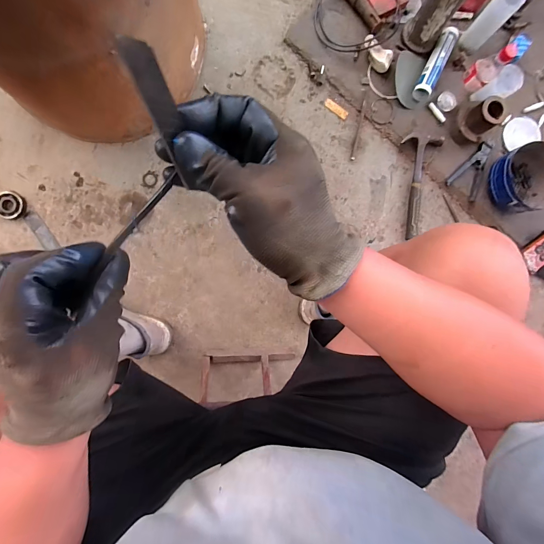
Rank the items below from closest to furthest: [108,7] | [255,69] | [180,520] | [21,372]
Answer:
1. [21,372]
2. [180,520]
3. [108,7]
4. [255,69]

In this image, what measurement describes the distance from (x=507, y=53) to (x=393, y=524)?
1.038m

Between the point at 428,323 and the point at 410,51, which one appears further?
the point at 410,51

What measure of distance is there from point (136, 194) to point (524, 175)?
131.0 centimetres

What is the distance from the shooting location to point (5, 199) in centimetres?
79.4

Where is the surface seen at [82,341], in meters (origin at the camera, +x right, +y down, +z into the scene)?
(-0.141, 0.052, 0.216)

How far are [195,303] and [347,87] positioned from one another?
2.702ft

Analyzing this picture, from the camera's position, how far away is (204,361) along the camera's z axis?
2.604 ft

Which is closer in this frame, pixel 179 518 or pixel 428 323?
pixel 428 323

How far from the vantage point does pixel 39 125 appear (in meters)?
0.820

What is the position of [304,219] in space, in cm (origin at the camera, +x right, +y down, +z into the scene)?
(2.2, -3.5, 19.4)

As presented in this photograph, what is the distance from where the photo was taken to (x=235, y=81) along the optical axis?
0.875 m

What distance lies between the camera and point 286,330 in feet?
2.833

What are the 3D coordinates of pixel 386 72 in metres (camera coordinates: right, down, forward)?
(0.362, -0.632, 0.920)

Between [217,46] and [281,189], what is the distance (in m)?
0.944

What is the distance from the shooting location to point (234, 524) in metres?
0.275

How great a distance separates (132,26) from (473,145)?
1.000m

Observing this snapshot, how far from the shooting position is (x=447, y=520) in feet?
0.680

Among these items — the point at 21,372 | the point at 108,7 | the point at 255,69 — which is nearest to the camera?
the point at 21,372

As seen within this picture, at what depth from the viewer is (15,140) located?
81.8 centimetres

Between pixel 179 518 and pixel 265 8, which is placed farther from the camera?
pixel 265 8

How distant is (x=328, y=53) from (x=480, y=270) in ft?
3.015

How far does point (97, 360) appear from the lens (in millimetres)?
225
